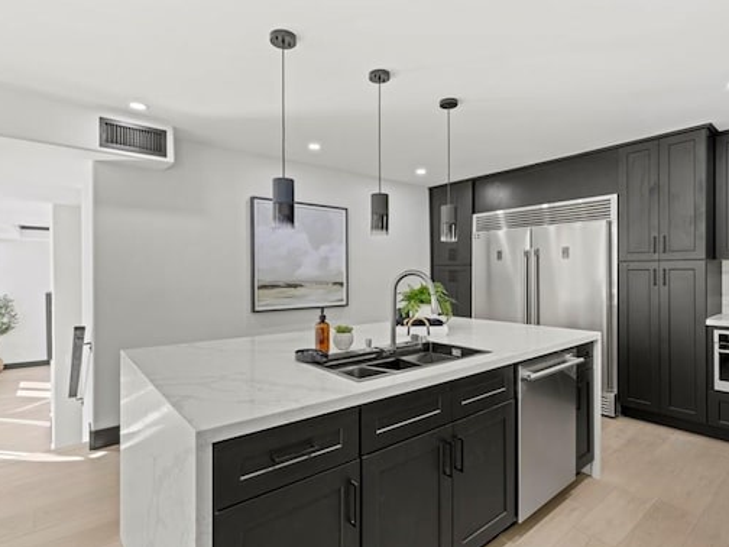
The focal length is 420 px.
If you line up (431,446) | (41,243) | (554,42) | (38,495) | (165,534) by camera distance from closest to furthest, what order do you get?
(165,534), (431,446), (554,42), (38,495), (41,243)

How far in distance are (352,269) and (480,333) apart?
2.34 meters

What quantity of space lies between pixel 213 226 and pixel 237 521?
3.10 meters

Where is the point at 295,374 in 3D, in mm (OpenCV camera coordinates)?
(-269, 399, 1703)

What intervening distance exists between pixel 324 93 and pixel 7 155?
7.41ft

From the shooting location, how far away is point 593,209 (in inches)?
157

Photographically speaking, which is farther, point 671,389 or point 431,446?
point 671,389

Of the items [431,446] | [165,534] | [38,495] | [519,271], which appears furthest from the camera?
[519,271]

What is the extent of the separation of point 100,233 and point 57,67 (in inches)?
50.9

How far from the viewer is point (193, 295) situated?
3768mm

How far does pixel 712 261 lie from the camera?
3370mm

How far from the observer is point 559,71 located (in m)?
2.39

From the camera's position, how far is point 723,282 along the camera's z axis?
361 centimetres

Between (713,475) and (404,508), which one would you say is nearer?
(404,508)

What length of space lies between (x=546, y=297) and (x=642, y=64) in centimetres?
247

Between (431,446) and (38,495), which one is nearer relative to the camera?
(431,446)

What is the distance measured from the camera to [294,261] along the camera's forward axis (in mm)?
4345

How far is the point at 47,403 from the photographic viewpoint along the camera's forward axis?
6129 mm

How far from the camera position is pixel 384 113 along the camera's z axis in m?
3.07

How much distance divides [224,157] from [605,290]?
3734 mm

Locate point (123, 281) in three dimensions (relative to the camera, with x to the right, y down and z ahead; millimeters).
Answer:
(-1881, 63, 3434)

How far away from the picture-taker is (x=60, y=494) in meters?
2.65

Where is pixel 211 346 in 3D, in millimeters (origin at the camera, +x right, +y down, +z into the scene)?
(-810, 391, 2315)
